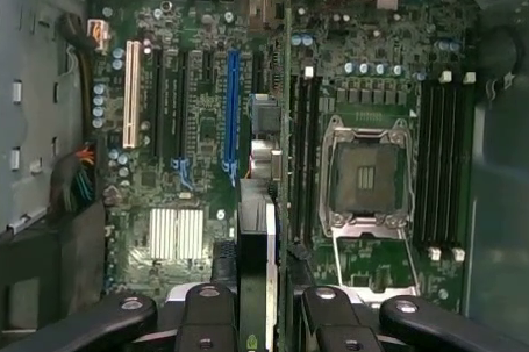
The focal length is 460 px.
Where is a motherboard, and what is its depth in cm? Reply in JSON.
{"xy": [181, 238], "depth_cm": 37.9}
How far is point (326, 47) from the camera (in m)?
0.38
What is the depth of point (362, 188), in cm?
38.5
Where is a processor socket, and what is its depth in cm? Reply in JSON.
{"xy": [370, 174], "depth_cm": 38.5}
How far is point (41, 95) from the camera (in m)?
0.29
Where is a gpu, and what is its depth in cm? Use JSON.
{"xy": [257, 295], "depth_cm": 12.4}
